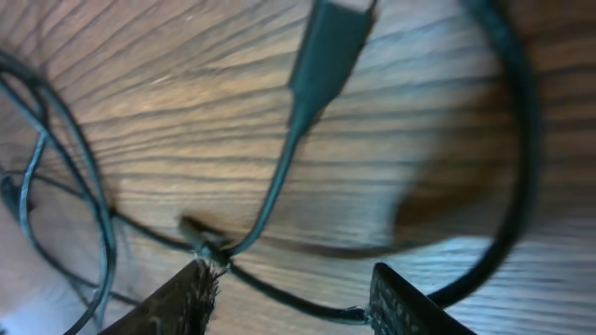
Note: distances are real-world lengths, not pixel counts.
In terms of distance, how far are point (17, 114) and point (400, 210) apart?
0.243 metres

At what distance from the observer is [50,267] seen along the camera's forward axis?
313 millimetres

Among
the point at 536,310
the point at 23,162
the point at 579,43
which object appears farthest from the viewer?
the point at 23,162

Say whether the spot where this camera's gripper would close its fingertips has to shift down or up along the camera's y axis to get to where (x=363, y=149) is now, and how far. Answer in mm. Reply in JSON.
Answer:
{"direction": "up", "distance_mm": 40}

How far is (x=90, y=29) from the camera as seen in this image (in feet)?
0.428

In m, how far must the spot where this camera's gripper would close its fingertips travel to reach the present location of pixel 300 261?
0.039

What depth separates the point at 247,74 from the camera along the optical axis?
10.4 cm

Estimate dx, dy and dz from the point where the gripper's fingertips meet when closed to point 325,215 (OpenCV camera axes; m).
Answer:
(0.012, -0.016, 0.021)

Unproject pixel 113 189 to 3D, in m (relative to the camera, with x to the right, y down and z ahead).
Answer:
(-0.110, 0.014, 0.181)

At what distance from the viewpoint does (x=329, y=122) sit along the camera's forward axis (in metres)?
0.098

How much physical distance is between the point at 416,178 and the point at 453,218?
0.017 meters

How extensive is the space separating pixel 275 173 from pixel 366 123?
4.2 centimetres

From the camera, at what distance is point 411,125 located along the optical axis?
0.284 feet

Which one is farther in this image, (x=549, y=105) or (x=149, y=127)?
(x=149, y=127)

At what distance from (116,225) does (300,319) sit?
0.136m

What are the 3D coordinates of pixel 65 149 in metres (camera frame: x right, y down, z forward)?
(-0.144, -0.010, 0.187)

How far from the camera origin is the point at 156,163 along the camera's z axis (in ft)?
0.491

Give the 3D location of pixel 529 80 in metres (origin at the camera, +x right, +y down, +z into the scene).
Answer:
(0.055, -0.020, 0.070)

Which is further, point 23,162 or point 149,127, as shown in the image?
point 23,162

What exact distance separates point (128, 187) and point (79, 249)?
13.1 cm

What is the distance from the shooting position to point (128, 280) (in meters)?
0.231

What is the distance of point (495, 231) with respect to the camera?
0.088 m

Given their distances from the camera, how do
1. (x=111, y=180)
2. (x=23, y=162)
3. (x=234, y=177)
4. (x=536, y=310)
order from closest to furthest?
(x=536, y=310)
(x=234, y=177)
(x=111, y=180)
(x=23, y=162)

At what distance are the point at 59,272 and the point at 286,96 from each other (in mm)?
339

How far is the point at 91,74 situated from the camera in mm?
143

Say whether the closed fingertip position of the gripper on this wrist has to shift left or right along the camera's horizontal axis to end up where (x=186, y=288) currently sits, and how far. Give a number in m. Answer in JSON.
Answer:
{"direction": "left", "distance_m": 0.026}

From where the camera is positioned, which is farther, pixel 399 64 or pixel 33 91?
pixel 33 91
